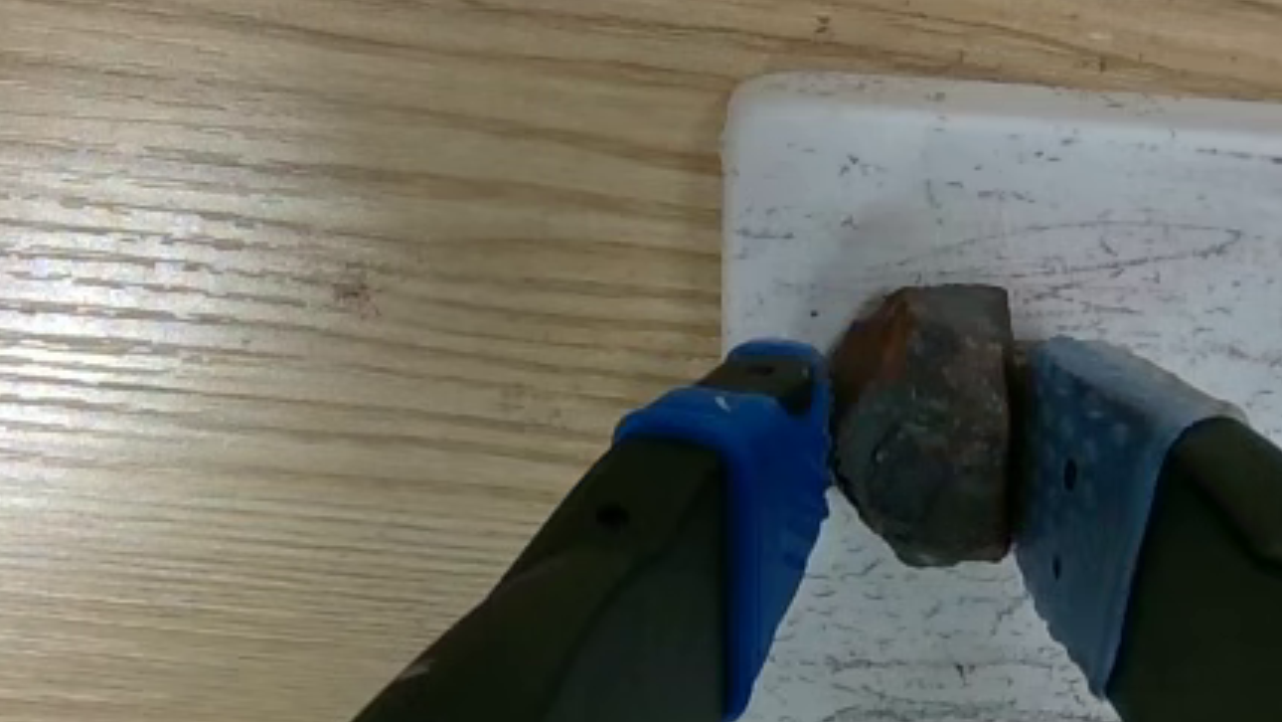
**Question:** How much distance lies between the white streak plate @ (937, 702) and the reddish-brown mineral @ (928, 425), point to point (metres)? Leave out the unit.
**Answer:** 0.035

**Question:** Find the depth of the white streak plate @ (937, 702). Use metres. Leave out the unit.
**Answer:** 0.139

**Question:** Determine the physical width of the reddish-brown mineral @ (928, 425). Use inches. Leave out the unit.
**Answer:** 0.8

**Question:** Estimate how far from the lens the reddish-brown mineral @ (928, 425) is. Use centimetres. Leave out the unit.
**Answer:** 12.8

